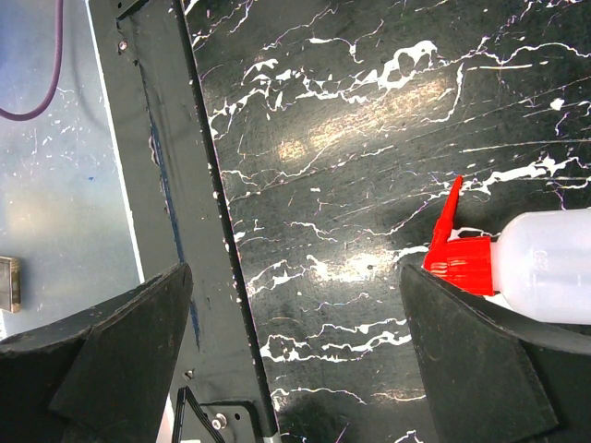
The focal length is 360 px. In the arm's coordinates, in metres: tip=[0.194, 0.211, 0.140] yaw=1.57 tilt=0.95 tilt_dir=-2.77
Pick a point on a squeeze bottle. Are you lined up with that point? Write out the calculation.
Squeeze bottle: pixel (538, 262)
Where the gripper would land if lowered vertically: (379, 249)
Gap right in the image: about 0.094 m
Gap up in the image: about 0.000 m
Image right, in the arm's axes = (cos(yaw), sin(yaw)) = (cos(1.57), sin(1.57)) = (0.001, 1.000)
Image up, in the arm's axes = (-sin(yaw), cos(yaw)) = (-1.000, 0.001)
Move = gap right * image right + gap up * image up = 0.094 * (0.001, 1.000) + 0.000 * (-1.000, 0.001) = (0.000, 0.094) m
New position = tip + move = (0.194, 0.211) + (0.000, 0.094) = (0.194, 0.305) m
Distance to move = sqrt(0.000^2 + 0.094^2) = 0.094 m
Lined up (within 0.02 m)? 0.094 >= 0.02, so no
